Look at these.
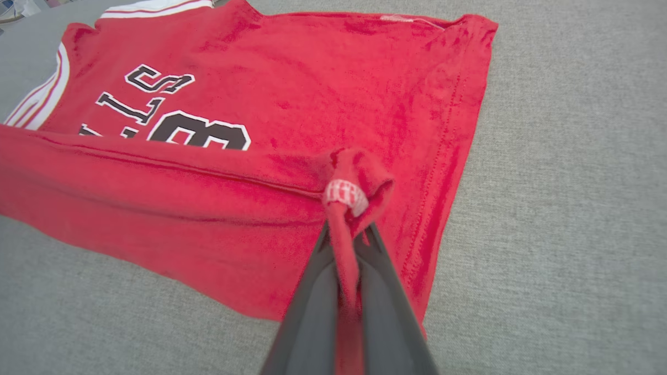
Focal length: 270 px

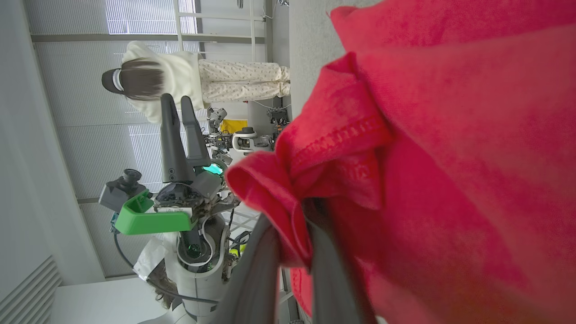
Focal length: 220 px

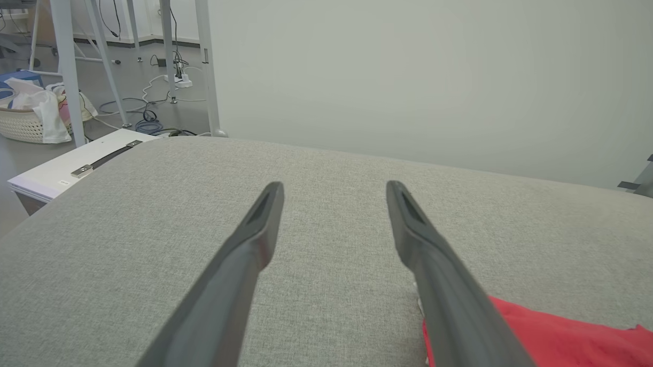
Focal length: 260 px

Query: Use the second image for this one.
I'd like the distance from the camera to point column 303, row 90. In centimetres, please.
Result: 33.3
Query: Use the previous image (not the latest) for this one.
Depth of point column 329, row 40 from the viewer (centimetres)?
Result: 22.2
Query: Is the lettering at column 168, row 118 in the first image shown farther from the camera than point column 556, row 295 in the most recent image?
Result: No.
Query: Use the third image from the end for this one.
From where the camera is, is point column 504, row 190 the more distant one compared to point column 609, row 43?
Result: No.
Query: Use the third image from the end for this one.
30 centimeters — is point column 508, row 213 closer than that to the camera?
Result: Yes.
